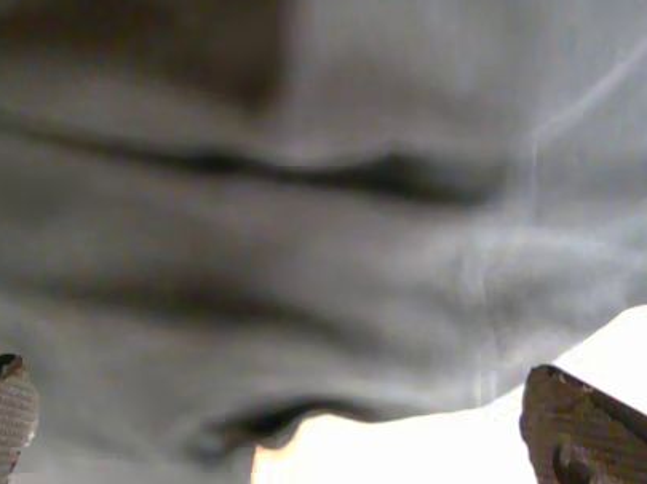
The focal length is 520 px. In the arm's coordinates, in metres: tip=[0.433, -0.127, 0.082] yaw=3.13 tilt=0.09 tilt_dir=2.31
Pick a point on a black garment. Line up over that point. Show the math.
Black garment: pixel (281, 160)
Going straight down, the gripper lands at: (258, 169)
Gap right in the image ≈ 0.007 m
Gap up in the image ≈ 0.003 m
Image right, in the arm's axes = (cos(yaw), sin(yaw)) = (cos(3.13), sin(3.13)) = (-1.000, 0.012)
Image up, in the arm's axes = (-sin(yaw), cos(yaw)) = (-0.012, -1.000)
Move = gap right × image right + gap up × image up = 0.007 × (-1.000, 0.012) + 0.003 × (-0.012, -1.000) = (-0.007, -0.003) m
Target = tip + move = (0.433, -0.127) + (-0.007, -0.003) = (0.426, -0.130) m
Distance to move = √((-0.007)² + (-0.003)²) = 0.008 m
Already lined up (within 0.02 m)? 0.008 < 0.02, so yes
